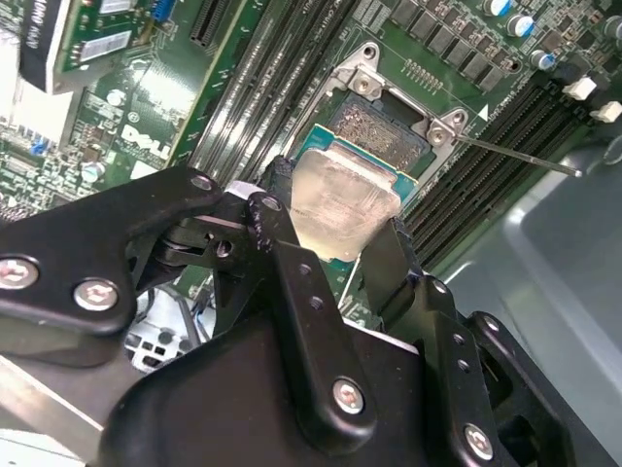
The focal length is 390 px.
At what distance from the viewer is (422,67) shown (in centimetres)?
17.9

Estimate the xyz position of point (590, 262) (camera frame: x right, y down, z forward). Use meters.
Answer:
(0.125, 0.014, 0.170)

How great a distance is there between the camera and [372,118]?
190 millimetres

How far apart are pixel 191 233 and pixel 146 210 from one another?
18mm

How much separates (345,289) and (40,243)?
207 mm

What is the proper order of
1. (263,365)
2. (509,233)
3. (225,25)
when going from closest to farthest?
1. (263,365)
2. (225,25)
3. (509,233)

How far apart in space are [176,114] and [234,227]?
114mm

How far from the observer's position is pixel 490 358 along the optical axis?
104 mm

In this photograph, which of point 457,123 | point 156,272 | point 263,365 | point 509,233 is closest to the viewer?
point 263,365

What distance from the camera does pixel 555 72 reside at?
172 mm

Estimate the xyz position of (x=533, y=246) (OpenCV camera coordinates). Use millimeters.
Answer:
(117, 8, 200)

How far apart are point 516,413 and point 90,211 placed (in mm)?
107

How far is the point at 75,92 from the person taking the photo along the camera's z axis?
0.179 m

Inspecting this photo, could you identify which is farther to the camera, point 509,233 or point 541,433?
point 509,233

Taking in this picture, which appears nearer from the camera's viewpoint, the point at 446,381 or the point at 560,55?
the point at 446,381

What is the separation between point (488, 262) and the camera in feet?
0.722

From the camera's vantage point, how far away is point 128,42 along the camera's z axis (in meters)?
0.150

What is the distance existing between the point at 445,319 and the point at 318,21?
0.137 meters

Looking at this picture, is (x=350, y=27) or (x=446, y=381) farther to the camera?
(x=350, y=27)

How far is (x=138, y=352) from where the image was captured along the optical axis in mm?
282

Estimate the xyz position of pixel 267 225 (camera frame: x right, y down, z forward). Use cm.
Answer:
(-1.1, -0.2, 10.2)

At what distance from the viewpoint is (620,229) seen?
0.165 m

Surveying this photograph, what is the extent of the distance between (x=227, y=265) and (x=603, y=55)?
0.194 metres
